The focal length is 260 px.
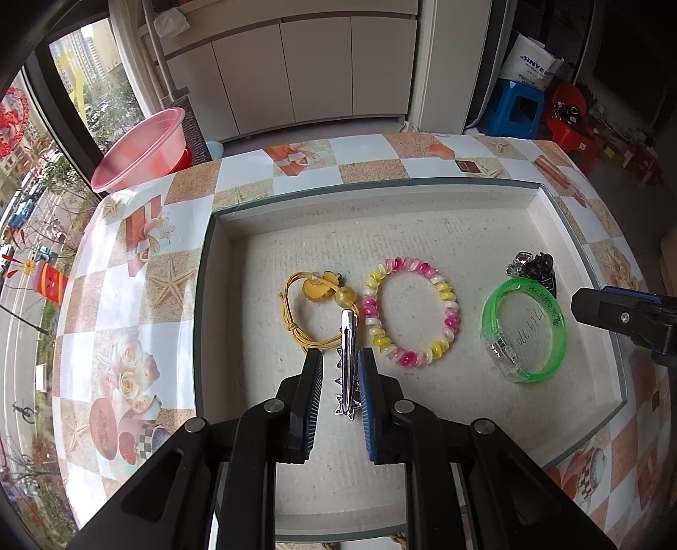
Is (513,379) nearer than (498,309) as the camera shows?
Yes

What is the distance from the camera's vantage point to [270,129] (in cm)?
111.5

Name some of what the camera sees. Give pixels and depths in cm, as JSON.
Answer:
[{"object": "silver hair clip", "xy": [348, 358], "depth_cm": 14.7}]

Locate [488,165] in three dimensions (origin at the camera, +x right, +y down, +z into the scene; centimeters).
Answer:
(16.6, -13.9, 23.6)

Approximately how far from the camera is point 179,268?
191 mm

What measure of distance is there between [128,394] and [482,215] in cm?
33.0

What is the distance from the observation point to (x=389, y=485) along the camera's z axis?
121mm

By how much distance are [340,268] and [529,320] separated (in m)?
0.148

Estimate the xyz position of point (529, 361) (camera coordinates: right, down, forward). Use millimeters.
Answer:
(133, 51, 144)

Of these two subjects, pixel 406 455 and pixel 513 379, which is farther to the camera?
pixel 513 379

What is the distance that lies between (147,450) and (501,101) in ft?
5.537

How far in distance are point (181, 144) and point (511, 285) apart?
2.983 ft

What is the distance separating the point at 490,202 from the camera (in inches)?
7.76

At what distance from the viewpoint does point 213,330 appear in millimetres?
148

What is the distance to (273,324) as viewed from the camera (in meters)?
0.166

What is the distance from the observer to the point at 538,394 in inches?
5.30

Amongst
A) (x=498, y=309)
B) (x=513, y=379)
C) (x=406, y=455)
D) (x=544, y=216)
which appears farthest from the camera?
(x=544, y=216)

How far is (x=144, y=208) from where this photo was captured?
8.69 inches
